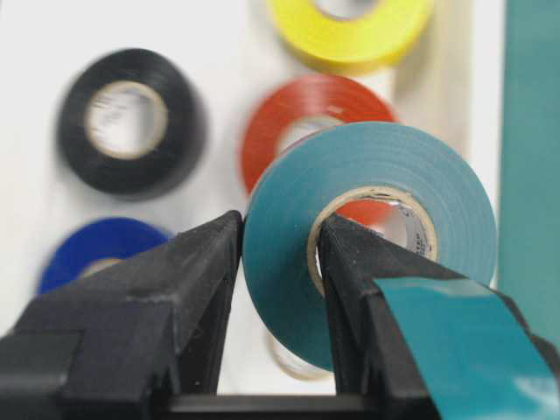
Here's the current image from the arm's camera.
Q1. In the actual world, the black roll near (132, 119) is how far from the point at (253, 56)? Roughly is fine.
A1. 66 millimetres.

Q2. What depth would a depth sensor at the camera report for the point at (253, 56)? Roughly is fine.
A2. 271 millimetres.

Q3. Where along the depth axis is the point at (544, 56), counting from the camera? Roughly is fine.
A3. 254 millimetres.

